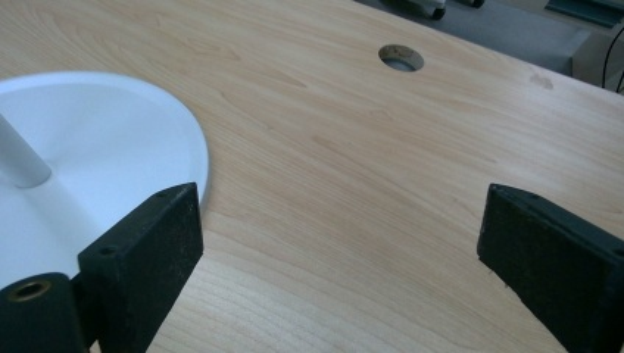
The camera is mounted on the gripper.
What is the direct line distance between the surface at column 373, row 330 and the surface at column 539, row 299?
A: 93.9 cm
B: 11.7 cm
C: 23.5 cm
D: 46.9 cm
Answer: B
Find the distance between the surface at column 165, row 63 and the camera.
A: 41.2 cm
B: 20.4 cm
C: 29.0 cm
Answer: C
camera to the surface at column 31, row 269 distance pls
A: 25.9 cm
B: 16.7 cm
C: 10.7 cm
Answer: B
Tell me how far into the scene the surface at column 564, row 199 sits, measured from the camera.
A: 24.9 cm
B: 11.6 cm
C: 53.7 cm
D: 5.4 cm
Answer: A
What's the z-distance of the surface at column 373, row 330 from the camera?
A: 17.7 cm
B: 8.9 cm
Answer: A
From this vantage point, how far off is the surface at column 159, row 102?
A: 35.8 cm
B: 24.8 cm
Answer: B
Quick one: depth of the surface at column 242, row 66?
A: 30.0 cm
B: 45.7 cm
Answer: A
Between the surface at column 165, row 63 and the surface at column 31, row 269, how far is it?
A: 11.1 cm
B: 3.6 cm
C: 19.6 cm
D: 6.3 cm
Answer: C
